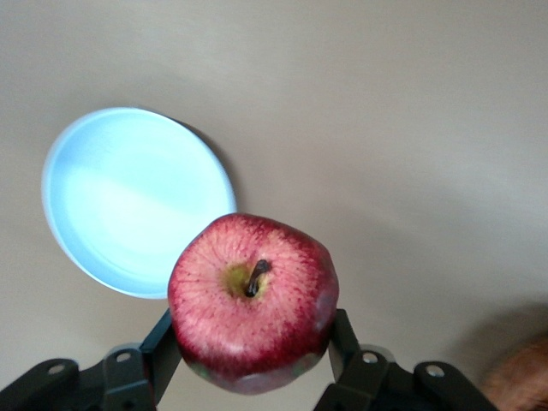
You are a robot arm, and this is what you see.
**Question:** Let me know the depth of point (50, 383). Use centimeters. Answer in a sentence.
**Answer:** Its depth is about 9.7 cm.

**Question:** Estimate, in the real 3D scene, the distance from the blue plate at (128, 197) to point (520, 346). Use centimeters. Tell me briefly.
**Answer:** 46.0 cm or so.

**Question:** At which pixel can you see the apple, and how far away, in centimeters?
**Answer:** (253, 300), 12.5 cm

